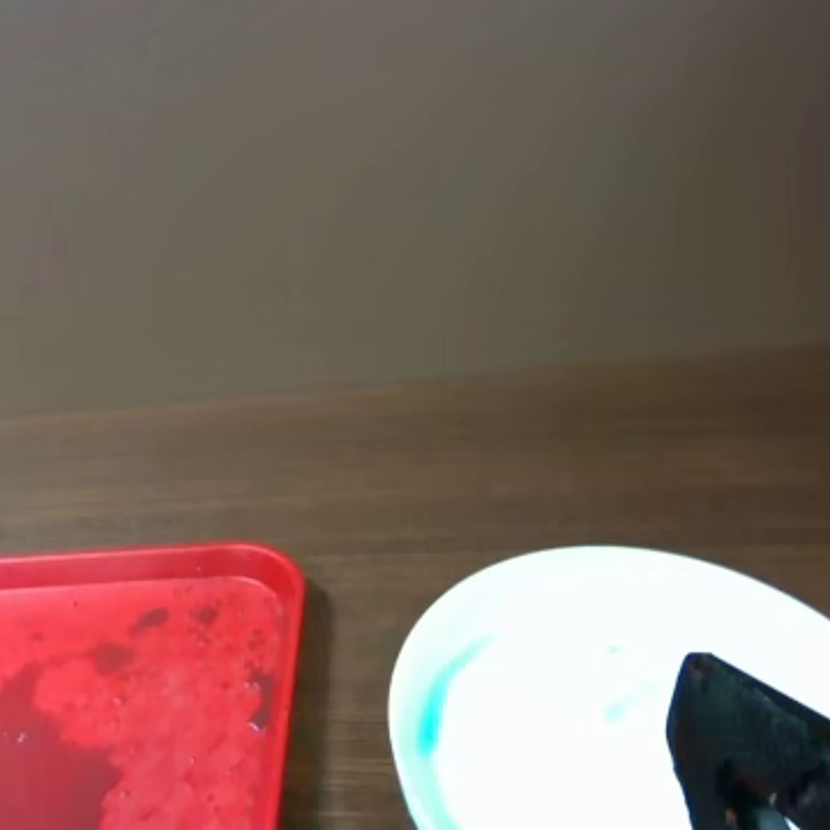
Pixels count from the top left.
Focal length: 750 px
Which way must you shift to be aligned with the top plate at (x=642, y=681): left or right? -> Right.
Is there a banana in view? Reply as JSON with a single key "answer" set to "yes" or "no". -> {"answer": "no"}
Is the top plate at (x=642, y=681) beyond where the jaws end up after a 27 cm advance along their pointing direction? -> No.
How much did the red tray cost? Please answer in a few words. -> Can't tell from the photo.
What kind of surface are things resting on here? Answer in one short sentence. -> They are resting on a brown surface that looks like wood.
